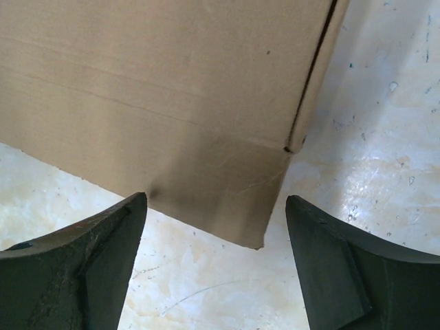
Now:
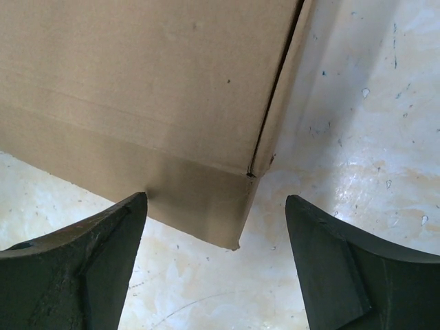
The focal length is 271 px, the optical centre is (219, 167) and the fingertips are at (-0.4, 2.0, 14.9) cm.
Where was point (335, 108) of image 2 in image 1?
[360, 101]
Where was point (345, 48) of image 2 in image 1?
[375, 40]
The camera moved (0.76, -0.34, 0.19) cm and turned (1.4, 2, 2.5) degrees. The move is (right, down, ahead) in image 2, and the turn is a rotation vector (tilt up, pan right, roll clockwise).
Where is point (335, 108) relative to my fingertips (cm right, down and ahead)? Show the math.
Same point in image 1: (360, 101)
Lens distortion: small, but the shift is too small to rely on once the turn is undone
Depth ≈ 16.3 cm
Right of the camera = (x − centre x) × depth / focal length = (335 − 219) × 16.3 / 271 = 7.0 cm
Down from the camera = (y − centre y) × depth / focal length = (108 − 167) × 16.3 / 271 = -3.5 cm
From the fingertips = (right, down, depth) − fingertips = (7.0, -3.5, 16.3) − (-0.4, 2.0, 14.9) = (7.4, -5.5, 1.4) cm
Would the fingertips close on that exact spot? no
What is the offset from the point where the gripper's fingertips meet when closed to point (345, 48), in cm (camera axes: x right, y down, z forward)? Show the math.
Same point in image 1: (375, 40)
Lens distortion: small
Without the rotation = (375, 40) rotated by (-1.4, -2, -2.5) degrees = (356, 44)
Parallax in x = 356 − 345 = 11 px
Pixels from centre = 356 − 219 = 137 px
Depth = (focal length × move right − pixels from centre × move ahead) / parallax = (271 × 0.76 − 137 × 0.19) / 11 = (205.96 − 26.03) / 11 = 179.93 / 11 = 16.4 cm
Right of the camera = (x − centre x) × depth / focal length = (345 − 219) × 16.4 / 271 = 7.6 cm
Down from the camera = (y − centre y) × depth / focal length = (48 − 167) × 16.4 / 271 = -7.2 cm
From the fingertips = (right, down, depth) − fingertips = (7.6, -7.2, 16.4) − (-0.4, 2.0, 14.9) = (8.0, -9.2, 1.5) cm
Would the fingertips close on that exact spot? no
